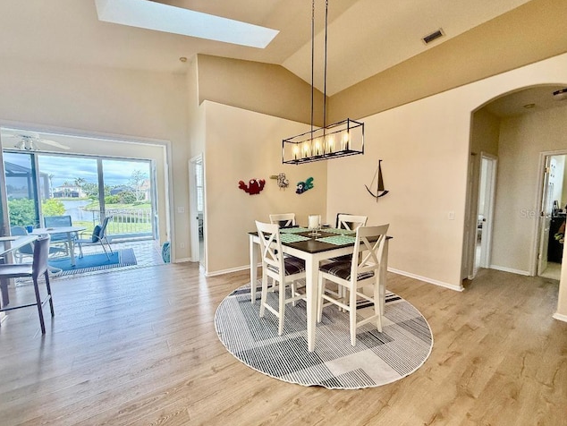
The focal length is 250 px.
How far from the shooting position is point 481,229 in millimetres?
4729

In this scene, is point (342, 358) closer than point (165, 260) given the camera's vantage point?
Yes

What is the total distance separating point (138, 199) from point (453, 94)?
7.98 meters

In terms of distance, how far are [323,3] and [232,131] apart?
212cm

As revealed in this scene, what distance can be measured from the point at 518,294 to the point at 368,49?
425cm

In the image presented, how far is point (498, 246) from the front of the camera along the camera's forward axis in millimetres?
4498

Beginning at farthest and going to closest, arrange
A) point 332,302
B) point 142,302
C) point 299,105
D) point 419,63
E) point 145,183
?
1. point 145,183
2. point 299,105
3. point 419,63
4. point 142,302
5. point 332,302

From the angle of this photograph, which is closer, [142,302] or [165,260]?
[142,302]

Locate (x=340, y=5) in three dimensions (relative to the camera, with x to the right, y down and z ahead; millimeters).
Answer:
(729, -2660, 3153)

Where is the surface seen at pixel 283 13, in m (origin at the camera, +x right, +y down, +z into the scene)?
(0.00, -2.54, 3.14)

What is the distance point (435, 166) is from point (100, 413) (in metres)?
4.49

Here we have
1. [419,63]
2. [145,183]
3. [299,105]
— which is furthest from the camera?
[145,183]

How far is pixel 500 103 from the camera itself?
12.3 ft

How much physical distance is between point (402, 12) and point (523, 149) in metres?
3.15

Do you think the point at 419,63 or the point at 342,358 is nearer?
the point at 342,358

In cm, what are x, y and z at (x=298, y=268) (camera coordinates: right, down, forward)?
(15, 59, 258)

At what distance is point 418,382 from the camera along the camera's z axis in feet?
5.98

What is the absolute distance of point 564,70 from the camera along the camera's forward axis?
2573 mm

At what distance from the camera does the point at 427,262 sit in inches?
151

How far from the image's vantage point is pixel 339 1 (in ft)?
10.1

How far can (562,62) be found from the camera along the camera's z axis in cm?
258

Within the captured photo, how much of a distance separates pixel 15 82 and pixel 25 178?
2451 millimetres

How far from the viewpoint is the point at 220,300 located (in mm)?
3204
